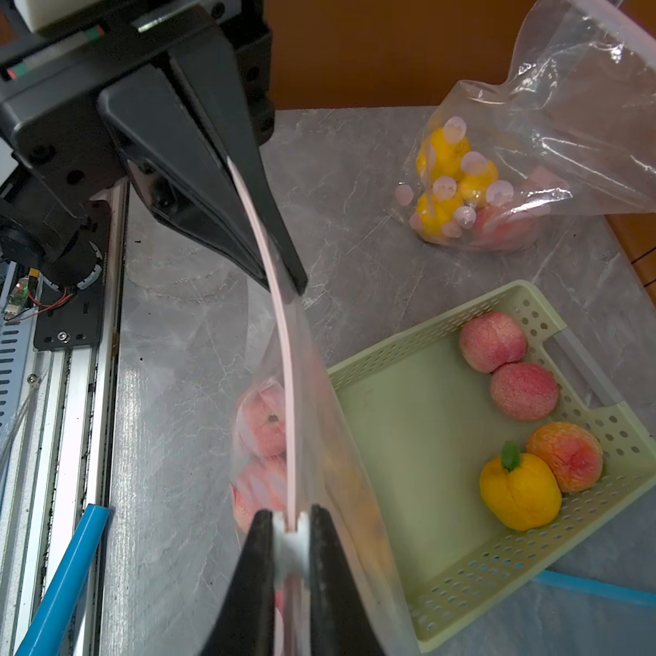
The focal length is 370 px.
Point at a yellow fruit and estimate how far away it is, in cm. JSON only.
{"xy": [517, 481], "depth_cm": 34.7}
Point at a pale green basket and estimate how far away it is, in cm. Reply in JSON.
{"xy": [426, 422], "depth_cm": 41.7}
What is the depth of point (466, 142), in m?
0.383
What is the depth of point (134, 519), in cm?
36.3
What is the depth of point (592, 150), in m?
0.354
